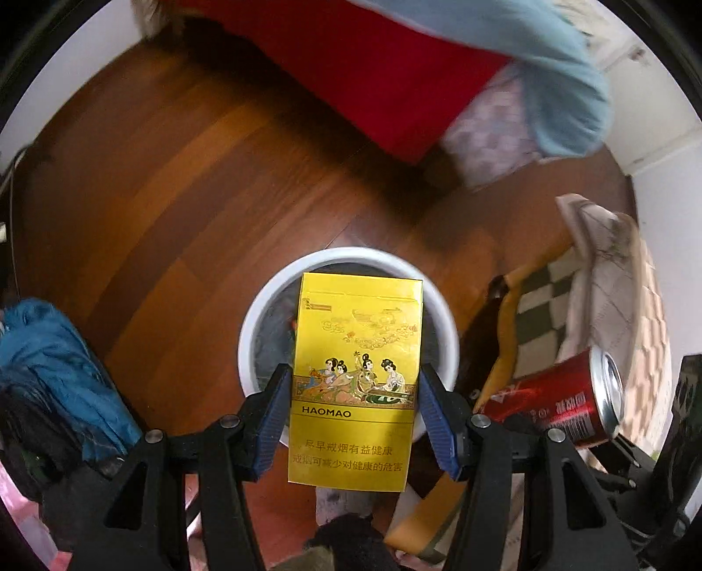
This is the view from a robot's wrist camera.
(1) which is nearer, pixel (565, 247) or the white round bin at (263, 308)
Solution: the white round bin at (263, 308)
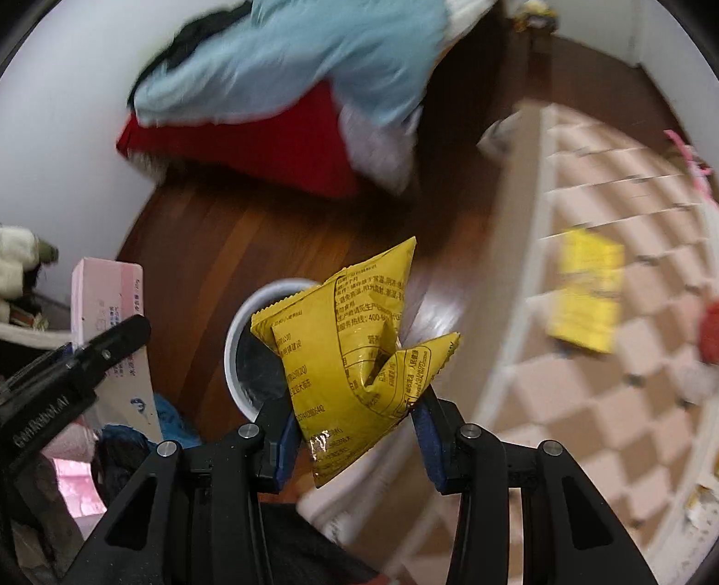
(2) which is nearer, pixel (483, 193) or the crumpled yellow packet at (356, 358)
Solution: the crumpled yellow packet at (356, 358)
